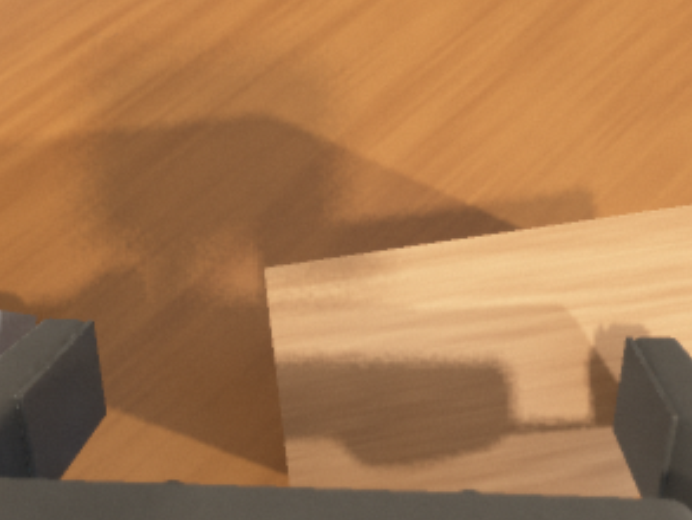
Prompt: Is the distance from the camera to the spot at pixel (234, 258) smaller than the distance from the camera to the block at pixel (506, 351)? Format: JSON
Response: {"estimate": false}

Prompt: Is the distance from the camera to the spot at pixel (109, 98) smaller than the distance from the camera to the spot at pixel (478, 341)? Format: JSON
Response: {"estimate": false}

Prompt: What's the camera depth reading for the spot at pixel (79, 91)? Answer in cm. Format: JSON
Response: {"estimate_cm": 23.3}

Prompt: Find the distance between the spot at pixel (213, 327) and the block at pixel (506, 351). Answer in cm. Format: JSON
Response: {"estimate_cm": 11.4}

Prompt: Could you tell me how far apart the spot at pixel (204, 48) and the spot at pixel (109, 98) really are? Answer in cm. Format: JSON
Response: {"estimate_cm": 3.6}

Prompt: What is the depth value of the spot at pixel (213, 327)? Answer in cm. Format: JSON
Response: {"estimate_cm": 22.3}

Prompt: How far from the camera would you say the spot at pixel (166, 235) is? Answer in cm. Format: JSON
Response: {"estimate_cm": 22.7}

Prompt: Can you tell how far the spot at pixel (204, 48) is from the camera? Answer in cm. Format: JSON
Response: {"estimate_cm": 23.6}

